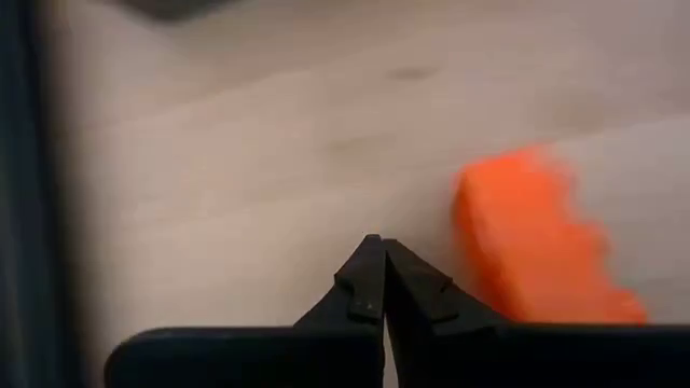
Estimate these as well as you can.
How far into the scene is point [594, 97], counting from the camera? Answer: Close to 0.112 m.
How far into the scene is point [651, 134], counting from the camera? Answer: Close to 0.108 m.
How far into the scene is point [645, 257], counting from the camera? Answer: Close to 0.107 m.
